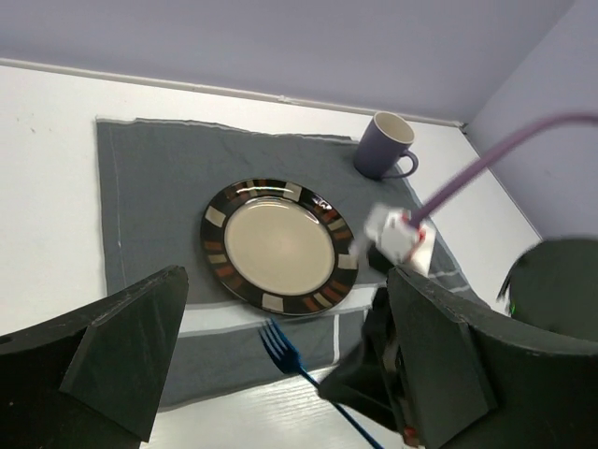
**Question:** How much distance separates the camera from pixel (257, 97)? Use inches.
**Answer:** 28.4 inches

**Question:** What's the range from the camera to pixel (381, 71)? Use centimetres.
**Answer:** 78.1 centimetres

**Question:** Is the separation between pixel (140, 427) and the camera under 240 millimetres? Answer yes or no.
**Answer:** yes

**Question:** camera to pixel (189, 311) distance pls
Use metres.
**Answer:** 0.412 metres

